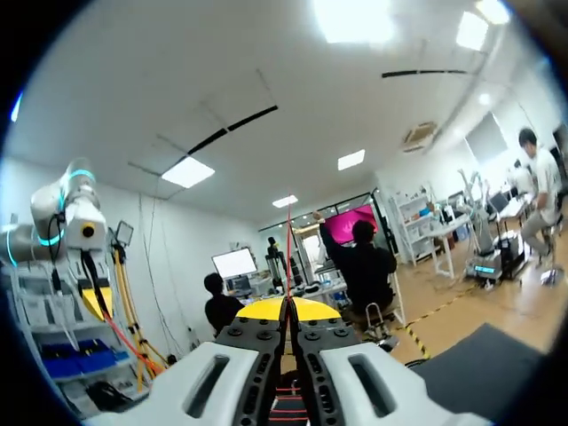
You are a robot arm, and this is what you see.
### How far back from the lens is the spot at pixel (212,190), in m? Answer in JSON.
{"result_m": 3.120}

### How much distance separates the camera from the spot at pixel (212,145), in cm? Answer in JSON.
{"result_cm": 200.5}

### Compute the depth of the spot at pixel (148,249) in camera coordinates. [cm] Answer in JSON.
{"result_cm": 212.6}

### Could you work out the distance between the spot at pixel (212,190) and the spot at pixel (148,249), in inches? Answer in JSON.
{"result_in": 60.3}

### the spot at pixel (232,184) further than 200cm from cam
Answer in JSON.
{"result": true}

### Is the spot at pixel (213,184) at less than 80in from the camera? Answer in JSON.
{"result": false}

